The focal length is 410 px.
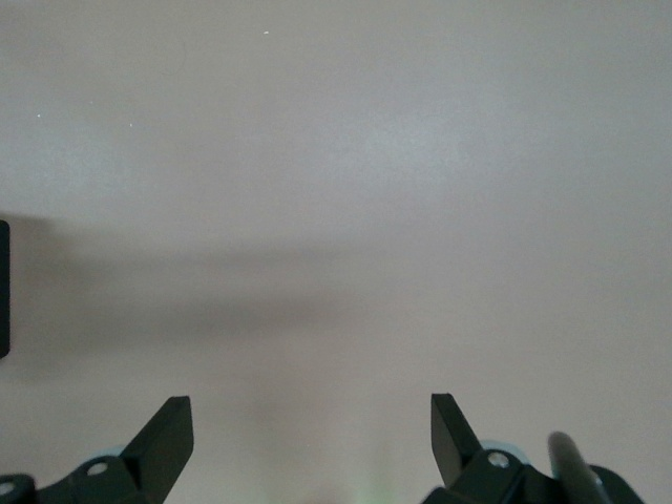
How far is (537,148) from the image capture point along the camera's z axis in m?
0.594

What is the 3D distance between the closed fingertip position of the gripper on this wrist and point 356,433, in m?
0.563

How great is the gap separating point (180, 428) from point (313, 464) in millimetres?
620

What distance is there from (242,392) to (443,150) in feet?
1.629

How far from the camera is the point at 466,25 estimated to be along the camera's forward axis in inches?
22.43

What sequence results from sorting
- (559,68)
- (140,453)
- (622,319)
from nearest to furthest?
(140,453), (559,68), (622,319)

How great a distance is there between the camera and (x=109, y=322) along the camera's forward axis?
0.653 m

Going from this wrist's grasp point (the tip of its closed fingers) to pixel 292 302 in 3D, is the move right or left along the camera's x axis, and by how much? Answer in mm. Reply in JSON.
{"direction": "left", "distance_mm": 62}

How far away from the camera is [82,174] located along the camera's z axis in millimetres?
616

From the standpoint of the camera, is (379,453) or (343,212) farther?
(379,453)

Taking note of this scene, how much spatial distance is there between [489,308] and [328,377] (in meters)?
0.279

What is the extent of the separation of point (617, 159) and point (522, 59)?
204mm

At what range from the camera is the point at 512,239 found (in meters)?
0.616

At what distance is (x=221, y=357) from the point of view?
657 mm

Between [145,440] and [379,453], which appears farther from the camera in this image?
[379,453]

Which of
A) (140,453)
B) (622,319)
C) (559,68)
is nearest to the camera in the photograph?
(140,453)

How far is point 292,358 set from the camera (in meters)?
0.654

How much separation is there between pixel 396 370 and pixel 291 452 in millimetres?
228

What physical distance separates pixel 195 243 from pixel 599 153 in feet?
2.032

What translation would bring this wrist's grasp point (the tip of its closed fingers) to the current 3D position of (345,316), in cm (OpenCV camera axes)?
(2.2, 3.9, 47.7)

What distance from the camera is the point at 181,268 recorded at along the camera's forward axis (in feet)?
2.086

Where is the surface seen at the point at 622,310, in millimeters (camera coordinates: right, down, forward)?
(442, 88, 628)

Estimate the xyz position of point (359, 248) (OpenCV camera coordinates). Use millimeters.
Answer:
(32, -8, 623)

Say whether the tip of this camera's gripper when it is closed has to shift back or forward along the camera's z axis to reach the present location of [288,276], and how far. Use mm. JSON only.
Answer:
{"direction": "forward", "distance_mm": 469}

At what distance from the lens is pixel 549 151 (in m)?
0.594

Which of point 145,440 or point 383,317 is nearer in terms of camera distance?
point 145,440

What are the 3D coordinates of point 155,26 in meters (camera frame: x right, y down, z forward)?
(-0.264, -0.328, 0.581)
